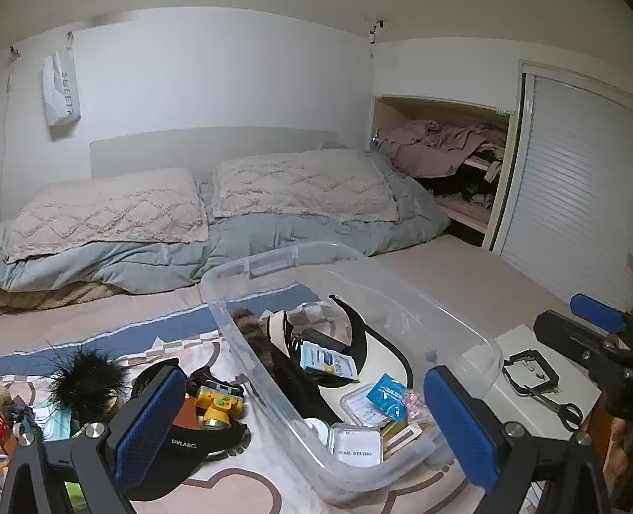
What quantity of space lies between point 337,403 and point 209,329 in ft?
1.035

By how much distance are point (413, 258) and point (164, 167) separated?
1031 millimetres

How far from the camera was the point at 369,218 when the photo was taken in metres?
1.034

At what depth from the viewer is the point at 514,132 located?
84.0 centimetres

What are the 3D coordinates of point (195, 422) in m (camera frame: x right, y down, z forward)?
(-0.182, 0.246, 0.351)

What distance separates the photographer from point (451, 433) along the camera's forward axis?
7.9 cm

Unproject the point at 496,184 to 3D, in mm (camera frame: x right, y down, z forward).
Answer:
(748, -319, 1003)

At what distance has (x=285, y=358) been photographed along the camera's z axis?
0.396 meters

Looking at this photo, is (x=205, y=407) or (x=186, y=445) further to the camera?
(x=205, y=407)

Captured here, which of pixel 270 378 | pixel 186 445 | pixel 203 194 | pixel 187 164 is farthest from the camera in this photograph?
pixel 187 164

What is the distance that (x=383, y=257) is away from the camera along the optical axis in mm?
976

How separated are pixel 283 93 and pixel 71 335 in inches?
48.77

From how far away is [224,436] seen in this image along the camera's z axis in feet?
1.055

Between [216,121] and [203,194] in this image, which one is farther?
[216,121]

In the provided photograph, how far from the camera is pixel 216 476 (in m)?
0.289

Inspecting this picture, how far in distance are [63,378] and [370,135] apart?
5.438ft

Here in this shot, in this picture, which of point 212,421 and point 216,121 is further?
point 216,121

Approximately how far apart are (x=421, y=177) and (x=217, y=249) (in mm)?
1002

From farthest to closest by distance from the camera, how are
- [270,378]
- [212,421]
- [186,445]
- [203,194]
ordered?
[203,194]
[212,421]
[186,445]
[270,378]

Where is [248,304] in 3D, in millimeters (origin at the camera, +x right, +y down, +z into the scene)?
(-162, 112, 659)

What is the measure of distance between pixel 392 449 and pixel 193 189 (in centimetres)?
86.8

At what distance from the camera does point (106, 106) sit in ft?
2.545

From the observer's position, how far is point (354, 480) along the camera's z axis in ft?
0.528
